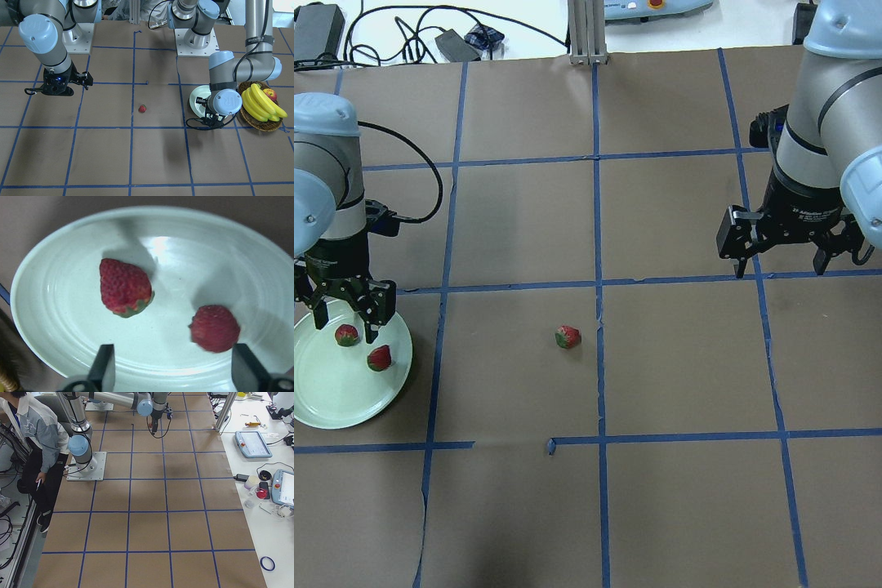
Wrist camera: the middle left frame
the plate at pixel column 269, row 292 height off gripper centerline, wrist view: 3.1 cm up
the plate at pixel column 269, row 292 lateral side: right
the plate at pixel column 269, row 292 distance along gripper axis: 2.2 cm
